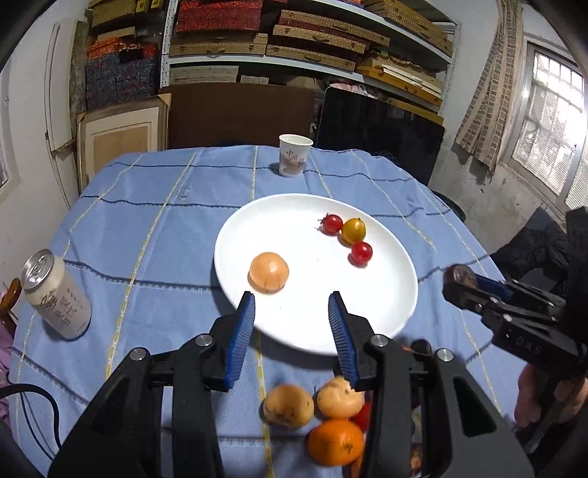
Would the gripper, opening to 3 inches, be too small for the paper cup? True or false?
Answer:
false
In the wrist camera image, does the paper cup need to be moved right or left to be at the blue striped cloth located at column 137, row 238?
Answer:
left
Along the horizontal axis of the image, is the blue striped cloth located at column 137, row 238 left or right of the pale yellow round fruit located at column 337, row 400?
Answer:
left
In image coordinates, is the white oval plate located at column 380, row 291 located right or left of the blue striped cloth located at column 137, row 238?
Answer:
right
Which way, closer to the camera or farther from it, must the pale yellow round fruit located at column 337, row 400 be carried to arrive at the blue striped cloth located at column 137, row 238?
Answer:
farther
